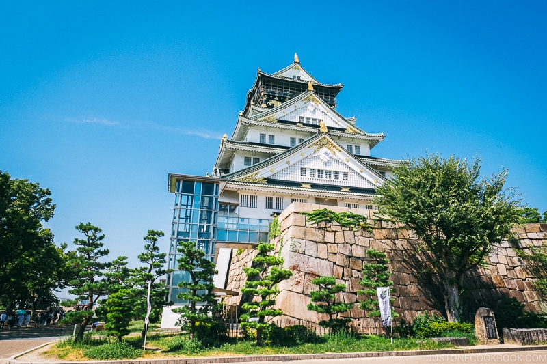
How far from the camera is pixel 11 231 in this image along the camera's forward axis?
21.3m

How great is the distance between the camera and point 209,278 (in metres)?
15.6

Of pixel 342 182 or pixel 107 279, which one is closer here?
pixel 107 279

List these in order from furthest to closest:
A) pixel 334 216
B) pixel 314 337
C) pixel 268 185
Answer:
pixel 268 185
pixel 334 216
pixel 314 337

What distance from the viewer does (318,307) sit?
14469 mm

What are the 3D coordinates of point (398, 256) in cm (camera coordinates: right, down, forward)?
(691, 412, 1952)

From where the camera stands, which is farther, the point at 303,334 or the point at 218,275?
the point at 218,275

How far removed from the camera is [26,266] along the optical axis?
2606cm

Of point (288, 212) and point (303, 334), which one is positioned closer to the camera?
point (303, 334)

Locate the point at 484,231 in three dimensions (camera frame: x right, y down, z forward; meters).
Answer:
(9.91, 2.34, 16.56)

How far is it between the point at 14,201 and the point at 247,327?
68.8 feet

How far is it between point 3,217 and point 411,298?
77.8ft

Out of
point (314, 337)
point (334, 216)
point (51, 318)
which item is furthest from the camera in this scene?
point (51, 318)

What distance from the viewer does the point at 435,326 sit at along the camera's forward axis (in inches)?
618

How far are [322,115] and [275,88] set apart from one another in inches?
289

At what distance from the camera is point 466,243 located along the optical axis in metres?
16.4

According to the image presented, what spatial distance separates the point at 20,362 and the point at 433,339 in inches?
590

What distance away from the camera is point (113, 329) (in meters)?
13.5

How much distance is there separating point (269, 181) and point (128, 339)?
1477 cm

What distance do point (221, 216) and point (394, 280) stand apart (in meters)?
10.9

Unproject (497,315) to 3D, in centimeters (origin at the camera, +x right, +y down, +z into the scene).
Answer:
(1157, 692, 1822)

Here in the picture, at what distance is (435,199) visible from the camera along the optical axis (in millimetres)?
17031

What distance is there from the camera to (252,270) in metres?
14.4
